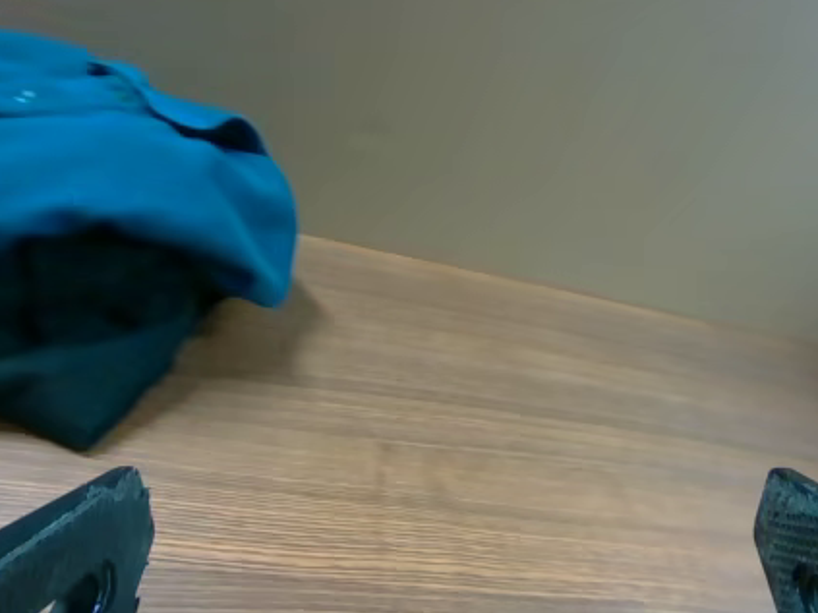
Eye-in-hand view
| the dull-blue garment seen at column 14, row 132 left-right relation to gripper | left |
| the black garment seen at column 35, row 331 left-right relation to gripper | left |
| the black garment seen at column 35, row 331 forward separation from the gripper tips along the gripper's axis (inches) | 8.2 |
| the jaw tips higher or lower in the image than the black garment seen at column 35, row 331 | lower |
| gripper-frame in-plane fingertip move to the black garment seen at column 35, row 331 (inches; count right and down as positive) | [-8.7, 3.7] |
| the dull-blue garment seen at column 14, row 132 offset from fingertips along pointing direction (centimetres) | 26.1 |
